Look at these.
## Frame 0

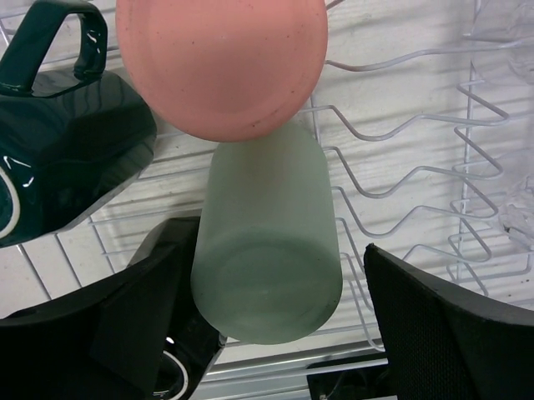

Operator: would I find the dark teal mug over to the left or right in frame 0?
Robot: Left.
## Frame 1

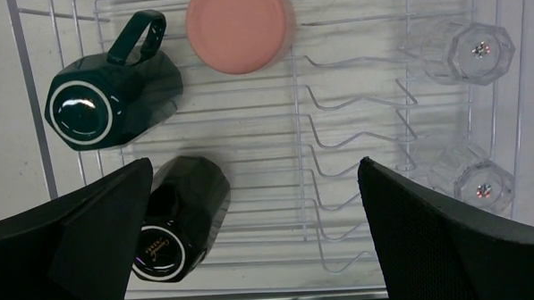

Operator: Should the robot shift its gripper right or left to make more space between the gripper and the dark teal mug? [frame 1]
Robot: Right.
